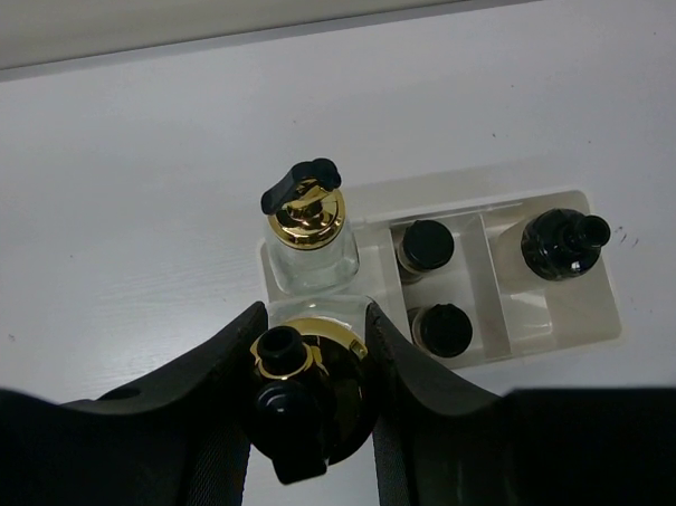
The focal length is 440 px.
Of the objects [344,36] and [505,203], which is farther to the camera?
[344,36]

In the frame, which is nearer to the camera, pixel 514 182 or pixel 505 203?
pixel 505 203

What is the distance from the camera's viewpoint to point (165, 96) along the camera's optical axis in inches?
19.03

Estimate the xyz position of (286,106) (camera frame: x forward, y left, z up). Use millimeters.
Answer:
(487, 57, 162)

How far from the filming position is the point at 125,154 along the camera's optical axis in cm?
46.9

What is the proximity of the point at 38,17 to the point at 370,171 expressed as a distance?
364 mm

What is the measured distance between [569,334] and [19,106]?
2.053 ft

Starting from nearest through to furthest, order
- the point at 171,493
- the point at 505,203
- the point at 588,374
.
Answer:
the point at 171,493 < the point at 505,203 < the point at 588,374

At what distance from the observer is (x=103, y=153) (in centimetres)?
46.8

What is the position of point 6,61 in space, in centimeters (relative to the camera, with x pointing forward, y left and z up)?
(47.9, 36.8, 21.2)

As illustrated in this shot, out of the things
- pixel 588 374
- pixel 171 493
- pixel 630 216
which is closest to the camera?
pixel 171 493

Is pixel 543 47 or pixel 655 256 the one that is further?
pixel 543 47

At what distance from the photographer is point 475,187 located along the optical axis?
48.0 cm

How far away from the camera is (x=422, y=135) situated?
48.8 centimetres

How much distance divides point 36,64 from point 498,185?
534 mm

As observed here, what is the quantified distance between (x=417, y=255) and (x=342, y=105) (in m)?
0.23

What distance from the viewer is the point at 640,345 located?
1.498 feet

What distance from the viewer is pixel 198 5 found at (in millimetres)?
453

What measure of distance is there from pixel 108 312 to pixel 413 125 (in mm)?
379

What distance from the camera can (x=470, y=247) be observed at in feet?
1.44

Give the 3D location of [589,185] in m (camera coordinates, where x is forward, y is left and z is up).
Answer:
(0.486, -0.278, 0.074)

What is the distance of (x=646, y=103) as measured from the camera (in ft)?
1.67

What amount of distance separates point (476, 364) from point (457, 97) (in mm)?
302
